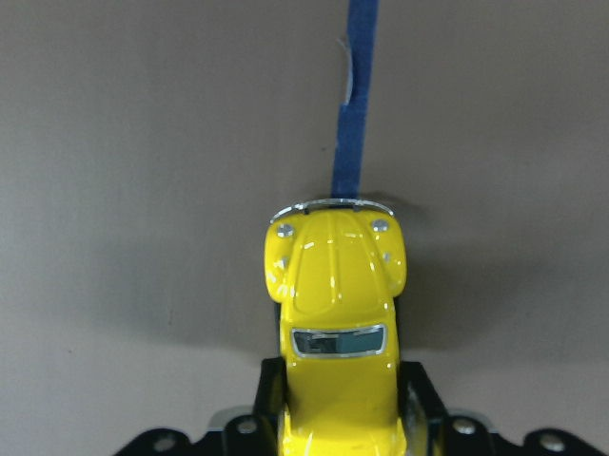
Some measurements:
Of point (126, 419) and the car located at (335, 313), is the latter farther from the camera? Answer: No.
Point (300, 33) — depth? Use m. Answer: ~0.146m.
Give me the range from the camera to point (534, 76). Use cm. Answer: ~14.9cm.
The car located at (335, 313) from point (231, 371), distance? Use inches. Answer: ~2.1in.
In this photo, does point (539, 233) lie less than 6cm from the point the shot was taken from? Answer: No.
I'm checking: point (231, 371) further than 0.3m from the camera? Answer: No.
